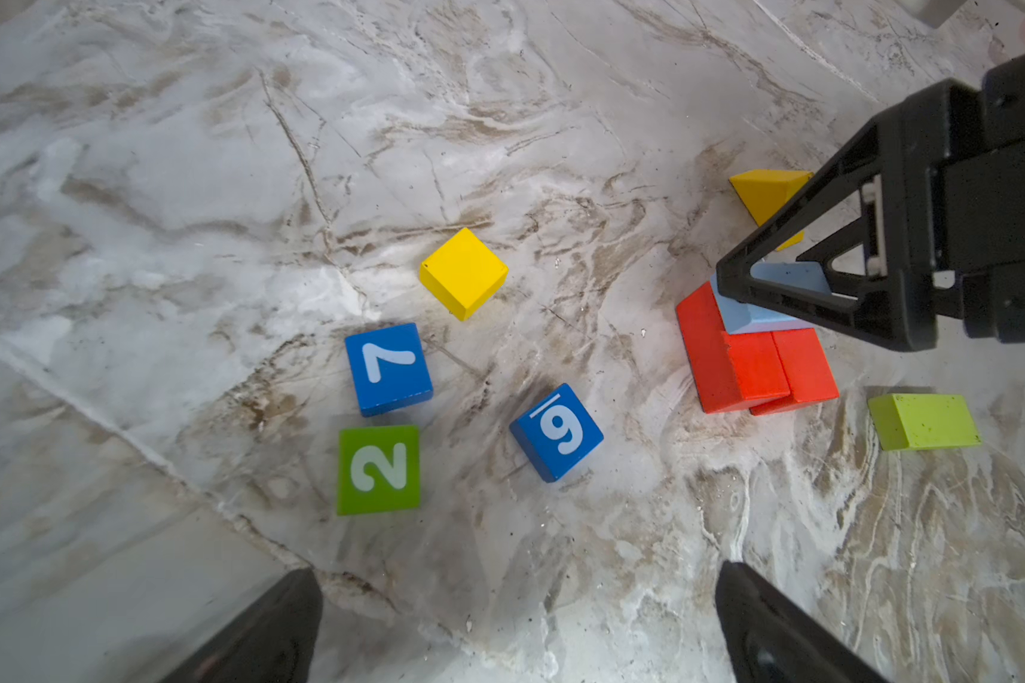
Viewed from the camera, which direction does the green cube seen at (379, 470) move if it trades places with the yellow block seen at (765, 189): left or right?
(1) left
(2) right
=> (2)
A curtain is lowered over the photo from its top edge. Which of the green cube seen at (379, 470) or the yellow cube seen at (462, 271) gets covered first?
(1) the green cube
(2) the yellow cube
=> (2)
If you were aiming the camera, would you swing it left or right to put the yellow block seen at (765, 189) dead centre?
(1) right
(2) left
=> (1)
